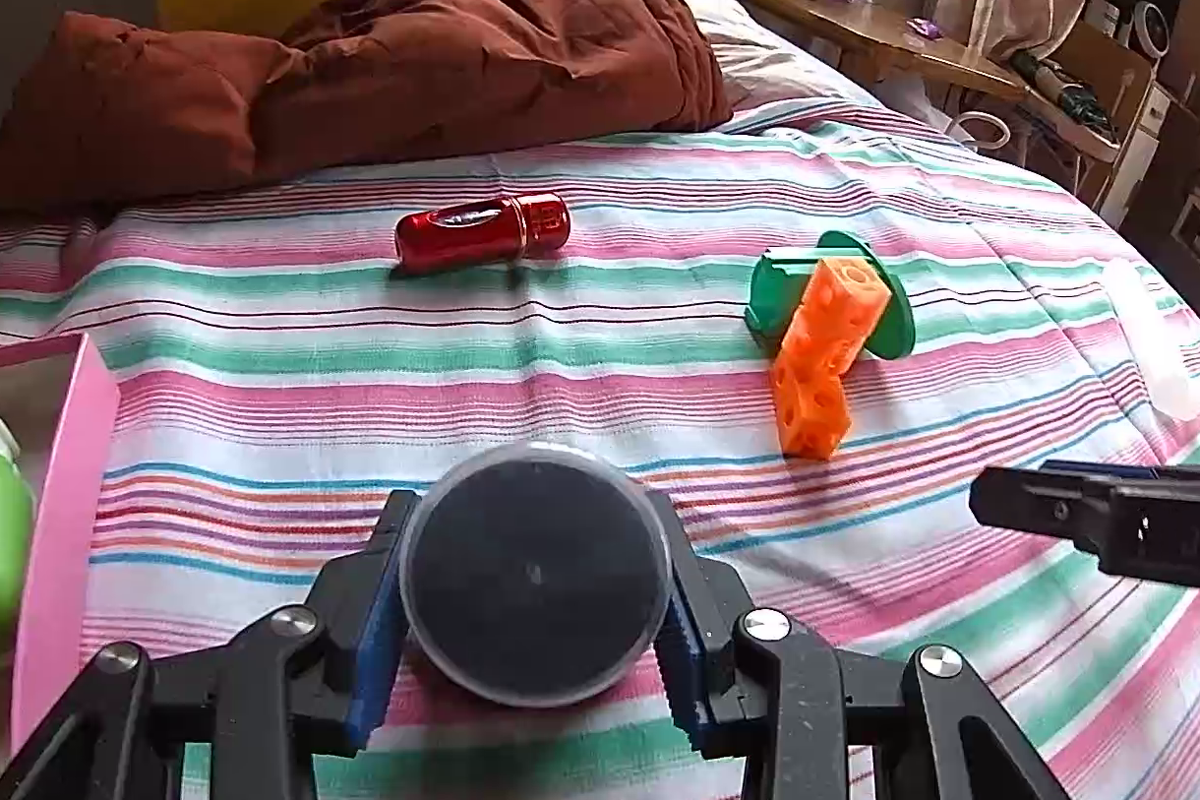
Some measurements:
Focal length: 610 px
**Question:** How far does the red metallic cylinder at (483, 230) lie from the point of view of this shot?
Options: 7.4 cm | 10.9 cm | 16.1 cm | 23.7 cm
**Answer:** 23.7 cm

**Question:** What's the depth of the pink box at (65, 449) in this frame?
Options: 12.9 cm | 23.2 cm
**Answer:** 12.9 cm

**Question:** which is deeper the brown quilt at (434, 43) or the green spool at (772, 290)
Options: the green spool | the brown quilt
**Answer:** the brown quilt

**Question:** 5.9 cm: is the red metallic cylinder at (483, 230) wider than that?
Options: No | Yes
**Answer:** No

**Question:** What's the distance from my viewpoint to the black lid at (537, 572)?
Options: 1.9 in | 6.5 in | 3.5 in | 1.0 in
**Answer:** 3.5 in

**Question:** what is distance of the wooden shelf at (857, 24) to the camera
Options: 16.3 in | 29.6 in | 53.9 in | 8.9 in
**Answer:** 29.6 in

